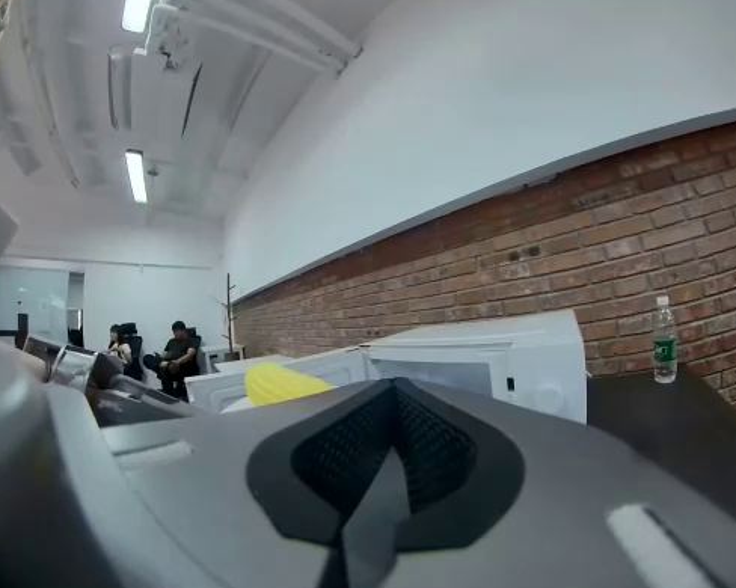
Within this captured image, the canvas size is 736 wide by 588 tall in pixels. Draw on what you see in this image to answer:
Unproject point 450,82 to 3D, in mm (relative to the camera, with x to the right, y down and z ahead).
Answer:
(311, -858, 656)

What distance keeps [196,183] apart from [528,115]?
404.2 centimetres

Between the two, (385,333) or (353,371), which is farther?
(385,333)

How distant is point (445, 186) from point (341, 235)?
2.060 feet

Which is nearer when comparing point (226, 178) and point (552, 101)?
point (552, 101)

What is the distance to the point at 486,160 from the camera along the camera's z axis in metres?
0.608

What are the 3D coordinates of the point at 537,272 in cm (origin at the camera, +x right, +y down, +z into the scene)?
(56.4, -6.2, 63.5)

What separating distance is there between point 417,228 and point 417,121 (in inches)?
18.79

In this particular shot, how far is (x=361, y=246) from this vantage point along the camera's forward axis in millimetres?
1171

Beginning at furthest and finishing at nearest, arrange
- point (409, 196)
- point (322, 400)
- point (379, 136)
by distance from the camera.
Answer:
point (379, 136) → point (409, 196) → point (322, 400)

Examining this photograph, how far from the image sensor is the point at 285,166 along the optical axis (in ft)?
5.848

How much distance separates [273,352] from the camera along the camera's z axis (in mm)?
2373

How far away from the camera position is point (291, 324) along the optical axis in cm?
199.1

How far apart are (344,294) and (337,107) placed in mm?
1243

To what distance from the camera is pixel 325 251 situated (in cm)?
131.5

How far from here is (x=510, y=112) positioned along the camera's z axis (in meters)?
0.519

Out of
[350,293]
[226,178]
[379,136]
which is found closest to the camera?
[379,136]

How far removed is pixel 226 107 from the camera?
67.76 inches

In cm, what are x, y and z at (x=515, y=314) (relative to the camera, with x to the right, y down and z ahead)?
(51.0, 8.2, 70.2)

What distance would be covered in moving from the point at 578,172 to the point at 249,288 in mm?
2893

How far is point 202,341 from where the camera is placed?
3501mm

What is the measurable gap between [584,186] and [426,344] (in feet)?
2.358

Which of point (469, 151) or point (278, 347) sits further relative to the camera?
point (278, 347)
